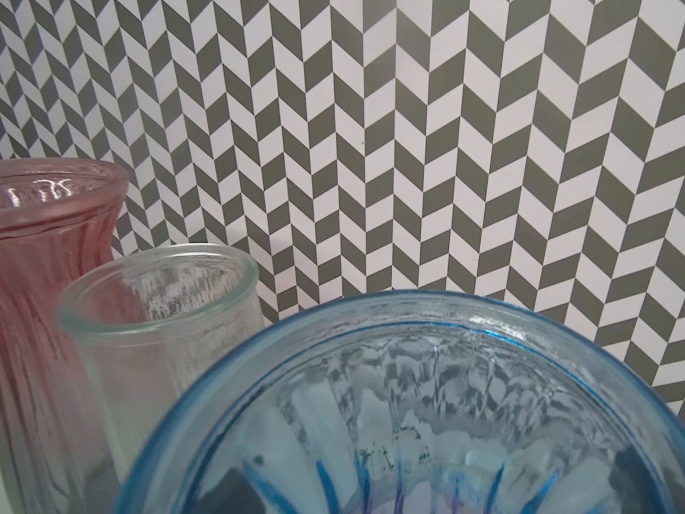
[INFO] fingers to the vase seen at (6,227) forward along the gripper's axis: 0.084 m
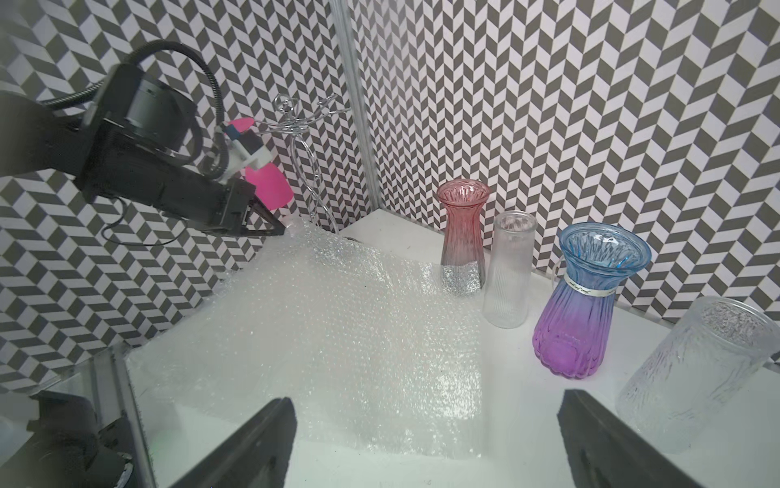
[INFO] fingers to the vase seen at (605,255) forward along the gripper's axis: 0.253 m
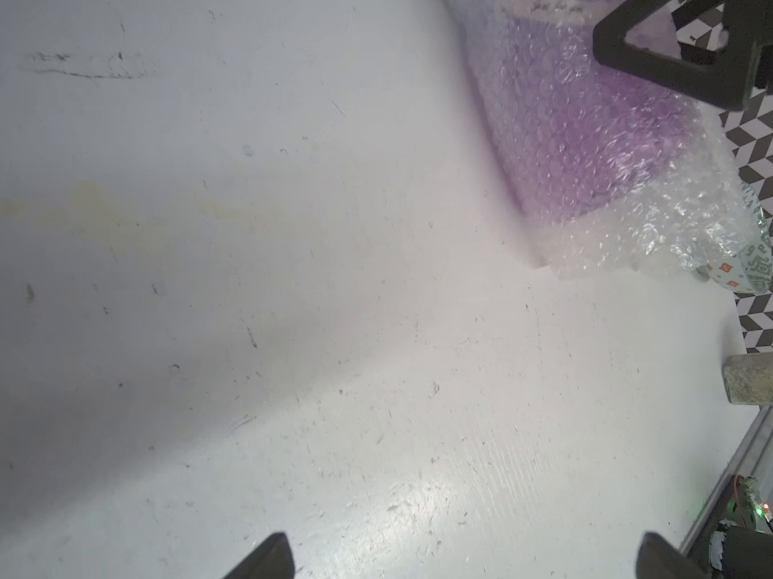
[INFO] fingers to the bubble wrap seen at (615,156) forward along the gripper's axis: 0.177 m
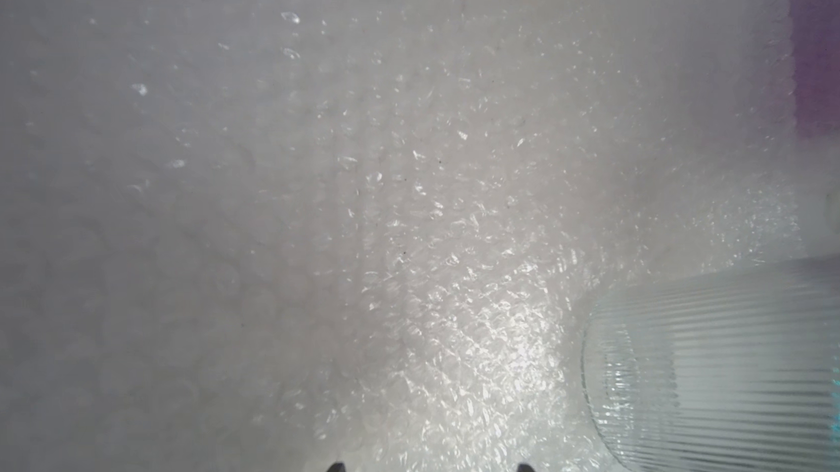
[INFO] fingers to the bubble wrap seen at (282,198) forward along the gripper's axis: 0.048 m
